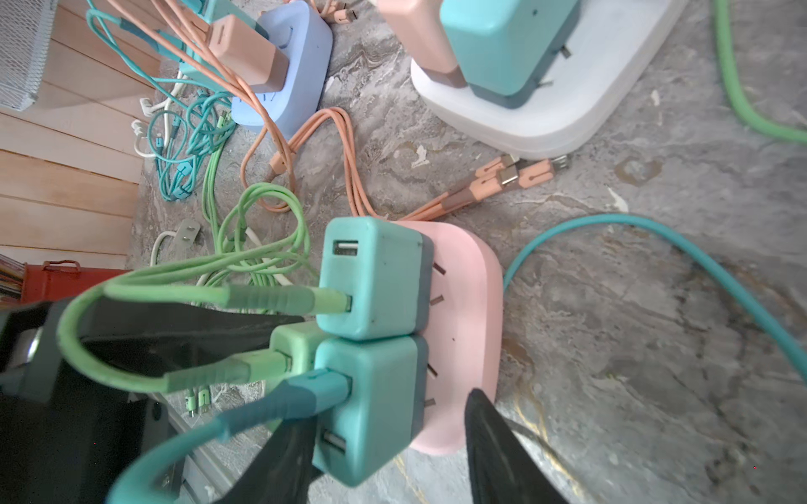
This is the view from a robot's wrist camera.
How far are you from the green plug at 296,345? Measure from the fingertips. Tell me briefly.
It measures 1.5 inches.

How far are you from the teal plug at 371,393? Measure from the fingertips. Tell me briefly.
It measures 0.4 inches.

